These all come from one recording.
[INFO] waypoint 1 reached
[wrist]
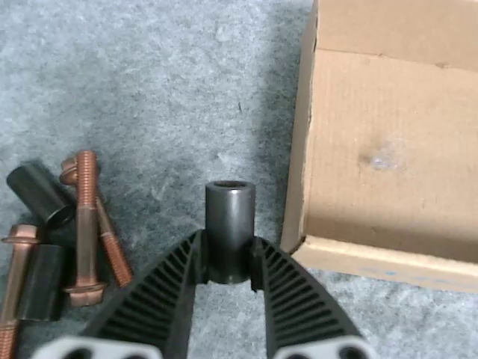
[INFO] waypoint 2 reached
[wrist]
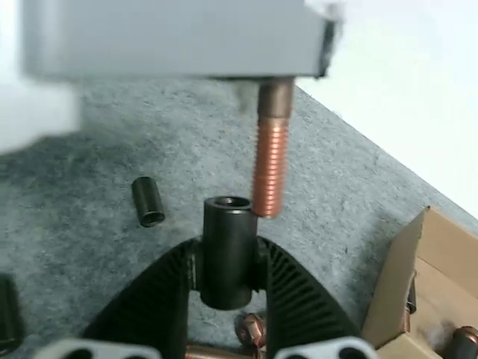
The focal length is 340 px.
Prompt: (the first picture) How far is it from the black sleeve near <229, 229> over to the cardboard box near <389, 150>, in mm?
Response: About 125mm.

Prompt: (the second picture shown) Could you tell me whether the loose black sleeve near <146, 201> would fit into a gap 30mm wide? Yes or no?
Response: Yes.

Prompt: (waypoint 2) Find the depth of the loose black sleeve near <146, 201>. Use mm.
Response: It's about 233mm away.

